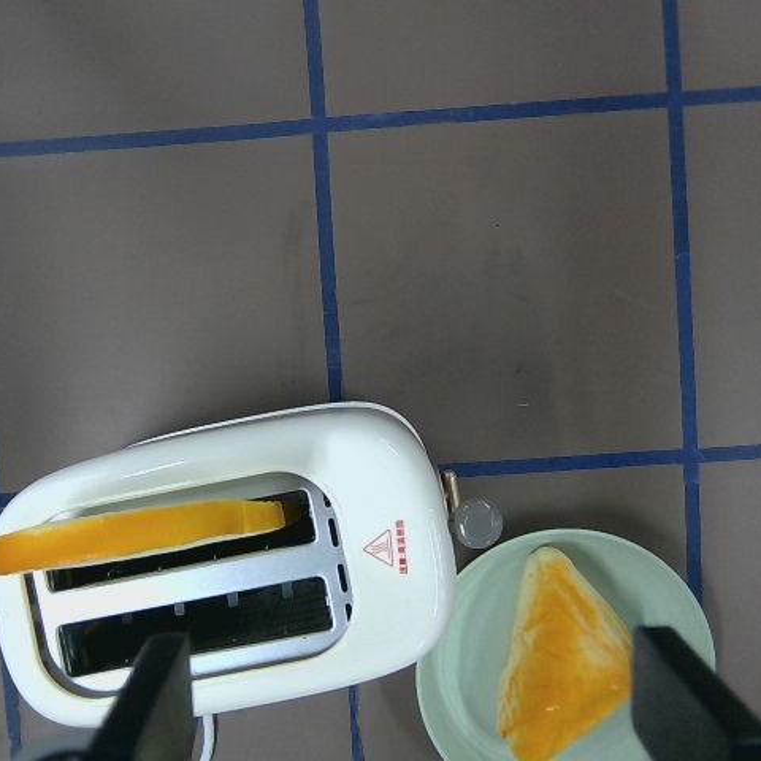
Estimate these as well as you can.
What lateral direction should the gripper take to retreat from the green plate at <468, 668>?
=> Left
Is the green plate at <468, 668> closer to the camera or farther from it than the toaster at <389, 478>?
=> Farther
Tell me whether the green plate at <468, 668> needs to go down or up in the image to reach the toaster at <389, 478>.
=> Up
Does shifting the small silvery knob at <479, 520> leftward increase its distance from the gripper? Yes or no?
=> No
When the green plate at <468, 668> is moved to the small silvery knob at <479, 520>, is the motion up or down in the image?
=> Up
